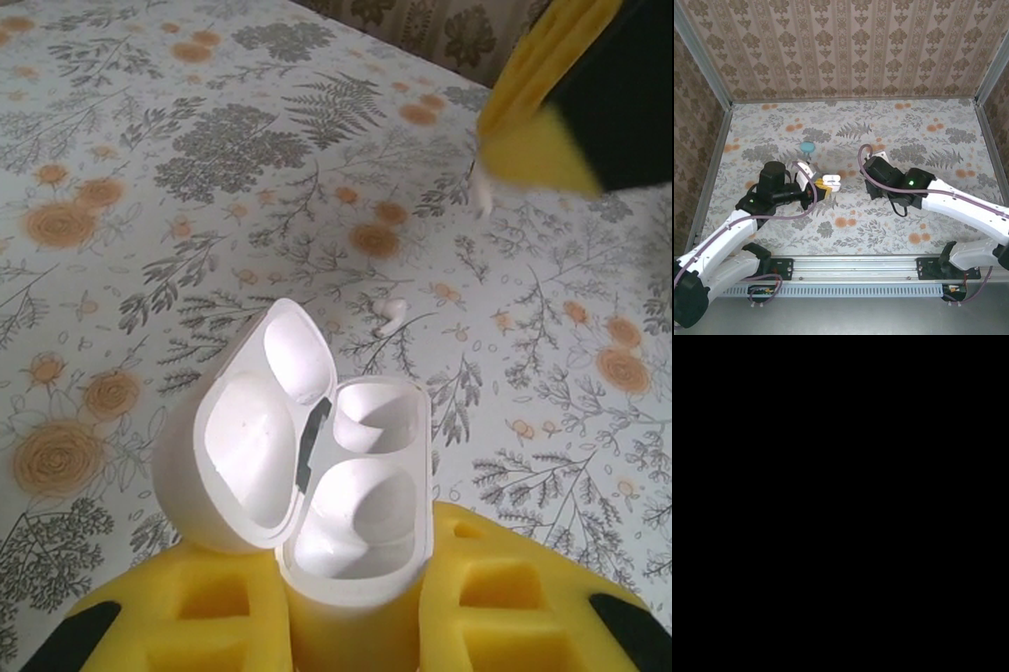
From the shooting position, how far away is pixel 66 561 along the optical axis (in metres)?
0.238

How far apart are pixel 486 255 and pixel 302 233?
0.148 meters

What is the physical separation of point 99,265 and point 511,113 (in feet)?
0.905

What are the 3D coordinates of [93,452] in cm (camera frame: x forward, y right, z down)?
(27.2, -12.1, 5.8)

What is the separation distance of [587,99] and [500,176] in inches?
1.76

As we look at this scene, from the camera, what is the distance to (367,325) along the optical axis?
36.2 cm

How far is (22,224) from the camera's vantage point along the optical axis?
0.359m

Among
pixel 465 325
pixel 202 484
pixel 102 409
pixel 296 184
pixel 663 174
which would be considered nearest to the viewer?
pixel 202 484

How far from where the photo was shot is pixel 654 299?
1.449 feet

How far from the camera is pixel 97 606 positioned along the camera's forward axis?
62 millimetres

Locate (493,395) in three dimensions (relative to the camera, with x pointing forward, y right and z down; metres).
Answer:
(0.346, 0.100, 0.038)

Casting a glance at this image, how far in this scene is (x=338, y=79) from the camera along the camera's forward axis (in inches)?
22.70

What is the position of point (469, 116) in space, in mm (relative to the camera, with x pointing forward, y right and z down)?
(582, 144, -236)

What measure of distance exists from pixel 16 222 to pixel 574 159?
346mm

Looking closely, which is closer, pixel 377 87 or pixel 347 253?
pixel 347 253

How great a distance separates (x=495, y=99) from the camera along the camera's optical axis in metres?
0.183

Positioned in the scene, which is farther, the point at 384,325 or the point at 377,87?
the point at 377,87

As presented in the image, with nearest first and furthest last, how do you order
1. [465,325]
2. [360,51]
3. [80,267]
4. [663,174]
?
[663,174] < [80,267] < [465,325] < [360,51]

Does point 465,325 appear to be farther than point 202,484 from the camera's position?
Yes

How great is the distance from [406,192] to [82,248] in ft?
0.858

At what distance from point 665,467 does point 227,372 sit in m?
0.348

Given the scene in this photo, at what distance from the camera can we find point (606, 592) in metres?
0.061

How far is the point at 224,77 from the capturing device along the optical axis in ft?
1.744
